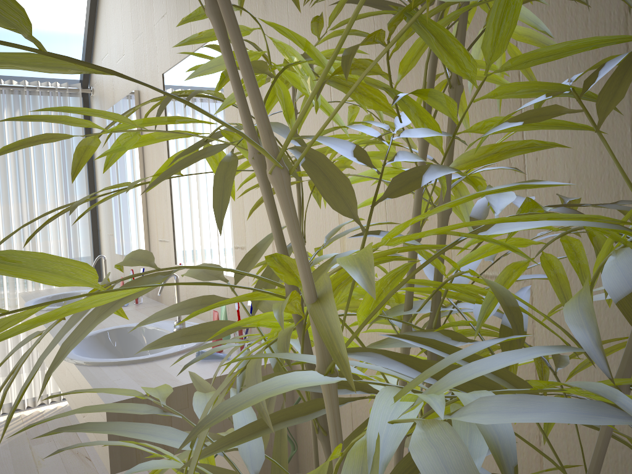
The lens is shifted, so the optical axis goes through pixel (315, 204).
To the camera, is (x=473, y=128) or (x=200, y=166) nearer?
(x=473, y=128)

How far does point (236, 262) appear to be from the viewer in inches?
75.5

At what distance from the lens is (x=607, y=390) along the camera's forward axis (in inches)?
6.9

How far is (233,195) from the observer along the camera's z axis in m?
0.57

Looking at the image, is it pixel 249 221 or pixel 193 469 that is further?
pixel 249 221

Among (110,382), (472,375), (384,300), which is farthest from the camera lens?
(110,382)

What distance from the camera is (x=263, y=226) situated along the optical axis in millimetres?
1729

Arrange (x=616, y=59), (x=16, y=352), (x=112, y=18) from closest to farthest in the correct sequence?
(x=616, y=59), (x=112, y=18), (x=16, y=352)

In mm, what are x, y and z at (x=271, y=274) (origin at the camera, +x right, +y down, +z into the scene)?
(-39, 61, 474)

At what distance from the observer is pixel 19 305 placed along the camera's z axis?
3.35 metres

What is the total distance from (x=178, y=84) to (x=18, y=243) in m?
1.89

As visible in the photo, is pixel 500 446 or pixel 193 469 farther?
pixel 193 469

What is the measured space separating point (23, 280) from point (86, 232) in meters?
0.47

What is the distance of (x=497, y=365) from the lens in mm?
228

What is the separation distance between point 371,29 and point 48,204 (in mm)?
3010

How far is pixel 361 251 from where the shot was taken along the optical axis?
0.75 feet

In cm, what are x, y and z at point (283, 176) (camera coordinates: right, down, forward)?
(-2, -1, 26)

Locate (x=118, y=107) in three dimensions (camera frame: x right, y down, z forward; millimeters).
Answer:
(-1101, -539, 3050)

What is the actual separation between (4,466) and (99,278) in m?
1.33

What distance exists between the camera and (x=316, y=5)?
1407 mm

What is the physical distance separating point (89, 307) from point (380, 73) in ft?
0.78

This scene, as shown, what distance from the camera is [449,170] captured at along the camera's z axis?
1.15ft

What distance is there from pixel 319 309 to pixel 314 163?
97 millimetres
